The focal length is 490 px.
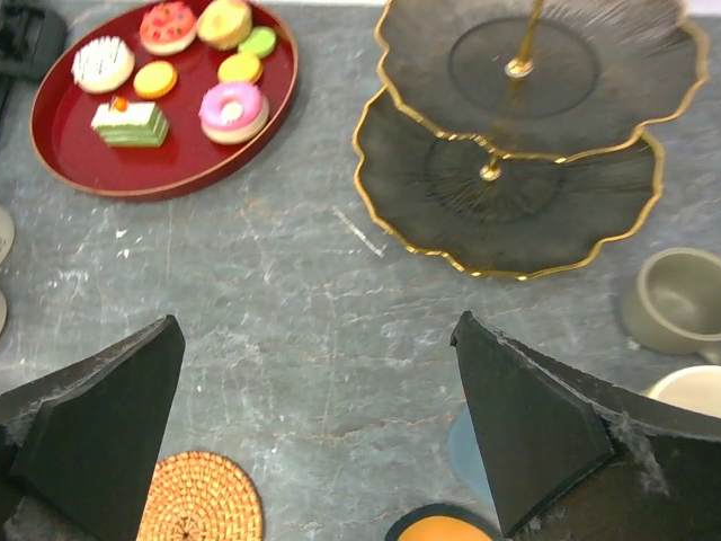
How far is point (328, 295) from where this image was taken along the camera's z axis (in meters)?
0.411

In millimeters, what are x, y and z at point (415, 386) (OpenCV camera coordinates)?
(41, 87, 372)

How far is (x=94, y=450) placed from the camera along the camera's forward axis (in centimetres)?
8.9

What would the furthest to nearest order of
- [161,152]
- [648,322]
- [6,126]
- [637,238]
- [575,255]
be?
[6,126] > [161,152] > [637,238] > [575,255] > [648,322]

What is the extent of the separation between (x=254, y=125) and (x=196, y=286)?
0.171 m

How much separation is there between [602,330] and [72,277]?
45.9 cm

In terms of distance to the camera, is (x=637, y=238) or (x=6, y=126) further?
(x=6, y=126)

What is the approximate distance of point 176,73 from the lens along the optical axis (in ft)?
1.777

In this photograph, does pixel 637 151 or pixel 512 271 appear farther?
pixel 637 151

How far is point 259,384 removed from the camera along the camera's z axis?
38.0cm

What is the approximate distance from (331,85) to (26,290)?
14.58 inches

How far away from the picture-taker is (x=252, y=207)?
1.506 feet

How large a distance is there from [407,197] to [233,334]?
190mm

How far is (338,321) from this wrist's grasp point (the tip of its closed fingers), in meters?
0.253

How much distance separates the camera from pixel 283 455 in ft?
1.164

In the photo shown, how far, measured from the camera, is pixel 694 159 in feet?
1.465

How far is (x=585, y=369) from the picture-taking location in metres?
0.370

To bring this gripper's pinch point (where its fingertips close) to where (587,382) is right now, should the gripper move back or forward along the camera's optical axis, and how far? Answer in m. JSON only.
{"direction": "back", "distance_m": 0.052}

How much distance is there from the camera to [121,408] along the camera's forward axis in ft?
0.333

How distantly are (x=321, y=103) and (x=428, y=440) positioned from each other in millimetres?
351

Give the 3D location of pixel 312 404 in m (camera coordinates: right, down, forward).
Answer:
(-0.037, 0.102, 0.371)

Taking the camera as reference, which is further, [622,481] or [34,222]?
[34,222]

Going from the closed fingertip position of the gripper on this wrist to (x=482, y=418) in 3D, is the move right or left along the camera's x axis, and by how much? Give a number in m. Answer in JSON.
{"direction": "right", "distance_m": 0.045}

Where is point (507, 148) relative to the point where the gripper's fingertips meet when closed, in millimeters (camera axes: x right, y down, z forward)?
(99, -89, 145)

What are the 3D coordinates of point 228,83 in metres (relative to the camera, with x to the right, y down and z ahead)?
(-0.135, -0.190, 0.487)

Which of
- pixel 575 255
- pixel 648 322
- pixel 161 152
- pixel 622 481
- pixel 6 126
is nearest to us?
pixel 622 481

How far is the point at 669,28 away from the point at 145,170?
17.83 inches
